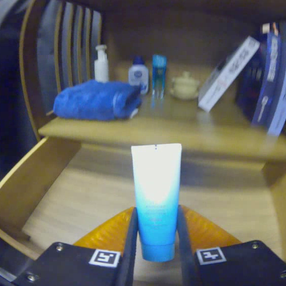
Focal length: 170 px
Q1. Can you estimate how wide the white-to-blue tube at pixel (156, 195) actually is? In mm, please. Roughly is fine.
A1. approx. 34 mm

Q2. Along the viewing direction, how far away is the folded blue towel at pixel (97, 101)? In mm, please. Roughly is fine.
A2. approx. 259 mm

